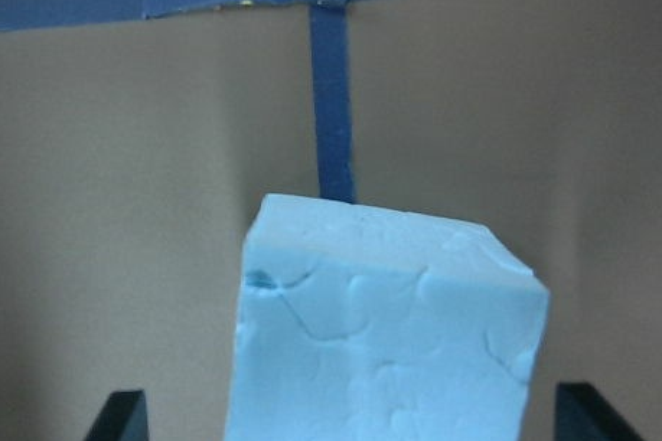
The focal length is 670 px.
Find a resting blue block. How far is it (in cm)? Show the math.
Position in the image: (388, 324)
Endpoints: (235, 348), (528, 381)
Size in the image = √((528 − 235)² + (381 − 348)²) = 295 px
Physical size ≈ 5.7 cm
Distance from the camera = focal length × physical size ÷ size in the image = 670 × 5.7 ÷ 295 = 12.9 cm
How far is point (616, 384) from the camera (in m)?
0.189
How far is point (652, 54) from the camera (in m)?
0.177
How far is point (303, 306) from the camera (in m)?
0.130
